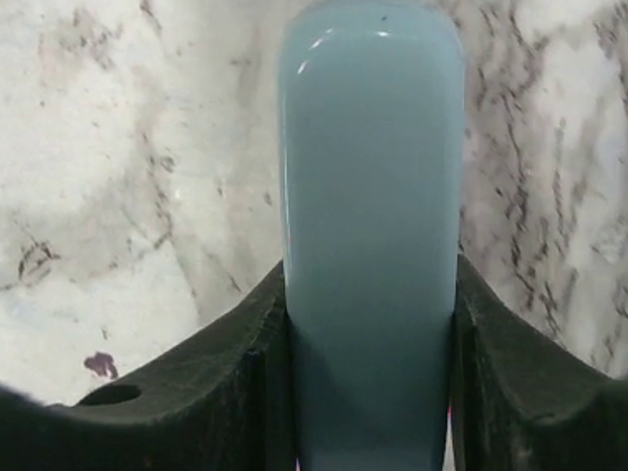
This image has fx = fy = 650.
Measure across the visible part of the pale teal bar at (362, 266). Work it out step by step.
Physical size ~ 2.6 cm
Edges: (285, 266), (454, 266)
Size in pixels = 454 - 285 = 169 px
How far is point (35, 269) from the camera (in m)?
0.174
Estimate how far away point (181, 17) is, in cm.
16.0
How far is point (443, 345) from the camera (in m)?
0.107
